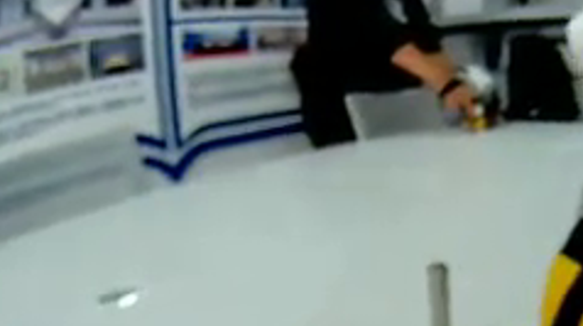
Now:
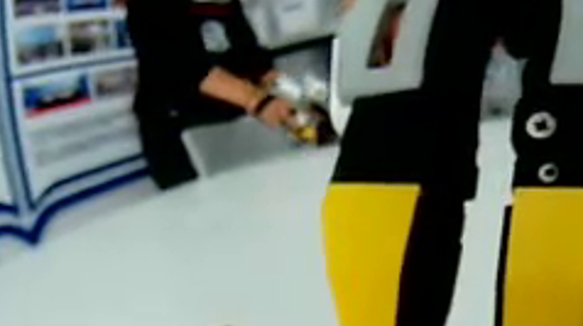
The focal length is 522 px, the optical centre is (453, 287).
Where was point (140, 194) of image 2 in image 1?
[294, 147]
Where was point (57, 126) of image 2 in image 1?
[214, 72]
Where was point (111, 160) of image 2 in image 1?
[265, 111]
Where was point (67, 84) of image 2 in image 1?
[227, 34]
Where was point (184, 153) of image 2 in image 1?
[346, 115]
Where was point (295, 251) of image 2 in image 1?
[467, 219]
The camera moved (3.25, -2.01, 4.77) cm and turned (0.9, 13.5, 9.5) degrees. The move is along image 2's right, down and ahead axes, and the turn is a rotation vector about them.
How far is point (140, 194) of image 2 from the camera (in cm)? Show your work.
Match in image 1: (294, 147)
Lens distortion: too large to triangulate
Depth by eye ≈ 221.2 cm
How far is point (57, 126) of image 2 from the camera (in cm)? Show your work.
Match in image 1: (214, 72)
Lens distortion: too large to triangulate
Depth by eye ≈ 170.1 cm
